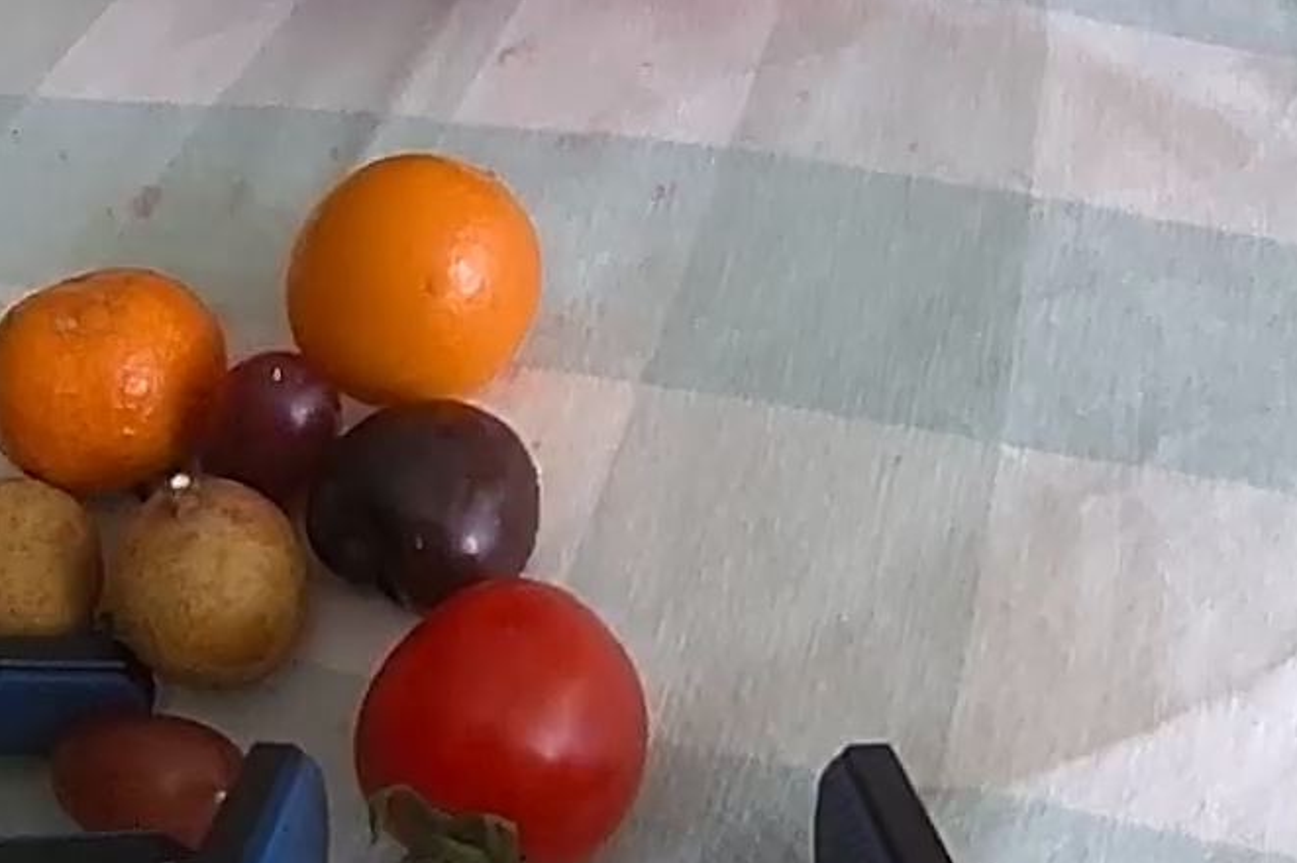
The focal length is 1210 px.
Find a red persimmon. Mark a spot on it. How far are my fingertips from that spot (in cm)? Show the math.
Where the fingertips would meet: pixel (571, 799), depth ≈ 12.9 cm
Red persimmon: pixel (505, 750), depth ≈ 12.1 cm
Forward = object depth − fingertip depth = 12.1 − 12.9 = -0.8 cm
Right of the fingertips ≈ -0.7 cm
Down from the fingertips ≈ -0.8 cm
Straight-line distance = √(forward² + right² + down²) = √((-0.8)² + (-0.7)² + (-0.8)²) = 1.3 cm
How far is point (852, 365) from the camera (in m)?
0.174
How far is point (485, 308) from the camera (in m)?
0.161
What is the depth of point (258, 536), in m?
0.148
